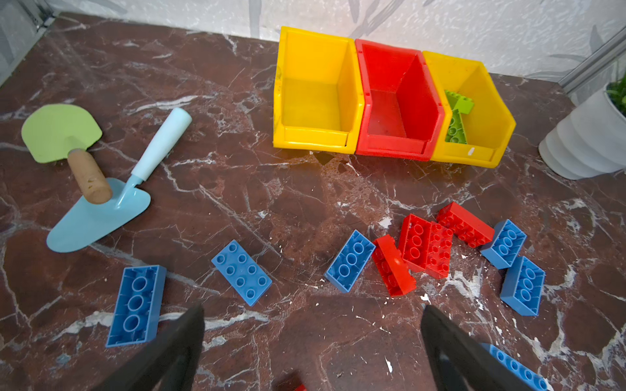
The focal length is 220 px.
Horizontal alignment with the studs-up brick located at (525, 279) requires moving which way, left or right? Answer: Right
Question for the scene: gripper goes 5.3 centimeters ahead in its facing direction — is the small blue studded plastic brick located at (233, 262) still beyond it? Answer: Yes
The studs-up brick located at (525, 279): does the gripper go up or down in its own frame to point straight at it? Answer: Down
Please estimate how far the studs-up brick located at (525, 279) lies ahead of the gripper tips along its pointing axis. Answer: About 14.7 centimeters
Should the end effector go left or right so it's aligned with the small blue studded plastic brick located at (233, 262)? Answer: Left
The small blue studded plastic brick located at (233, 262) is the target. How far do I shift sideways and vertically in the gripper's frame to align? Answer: Left: 8.5 centimeters, then down: 8.3 centimeters
